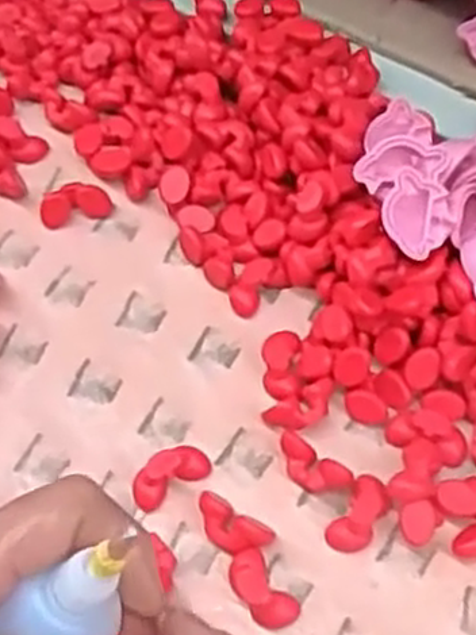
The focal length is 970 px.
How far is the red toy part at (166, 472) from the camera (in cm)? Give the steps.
Endpoints: (134, 504), (208, 457)
Real size ~ 3.4 cm
Size in pixels = sqrt((208 - 134)**2 + (504 - 457)**2) = 88 px
Depth = focal length * real size / size in pixels = 970 * 3.4 / 88 = 37.5 cm
